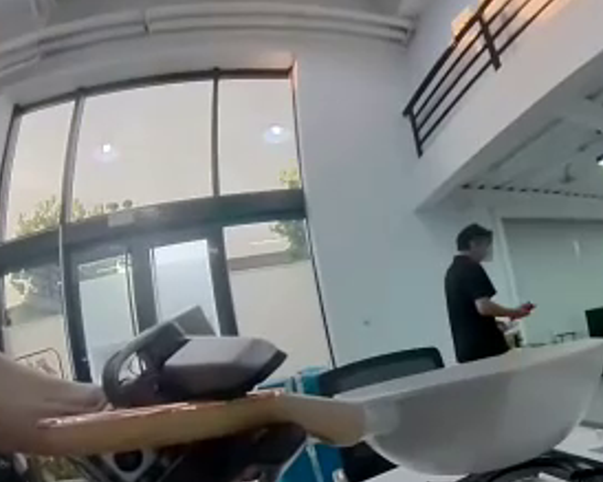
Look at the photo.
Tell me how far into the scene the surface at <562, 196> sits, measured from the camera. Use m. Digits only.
4.03
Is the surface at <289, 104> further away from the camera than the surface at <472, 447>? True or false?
True.
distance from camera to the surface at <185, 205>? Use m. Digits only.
3.86
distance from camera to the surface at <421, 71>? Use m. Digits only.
3.91
